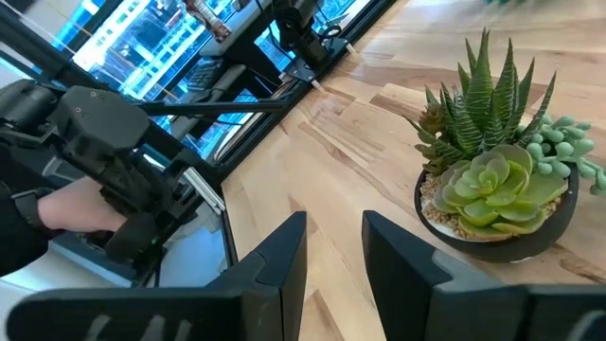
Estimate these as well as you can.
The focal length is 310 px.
Compared with the surface at (259, 142), is the surface at (490, 105) closer to the camera? Answer in JSON.
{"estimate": true}
If I'm looking through this camera, how far away is the surface at (266, 67) (inches)? Answer in JSON.
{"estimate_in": 42.9}
How much distance lies between the surface at (302, 17) and the surface at (266, 67), point to point (inches)? Answer in JSON.
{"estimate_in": 19.9}
Is the surface at (570, 17) in excess of 5 in from the lens? Answer in JSON.
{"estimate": true}
distance camera the surface at (59, 78)
Use inches. Answer in JSON.
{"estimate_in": 20.7}
From the camera's point of view, which is nearer: the surface at (302, 17) or the surface at (575, 65)? Answer in JSON.
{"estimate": "surface at (575, 65)"}
how far is the surface at (490, 105) from the surface at (575, 65) in real life
Use inches. Answer in JSON.
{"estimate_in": 7.0}
how far is it the surface at (259, 142) to the surface at (59, 78)
Use inches. Answer in JSON.
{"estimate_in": 14.9}
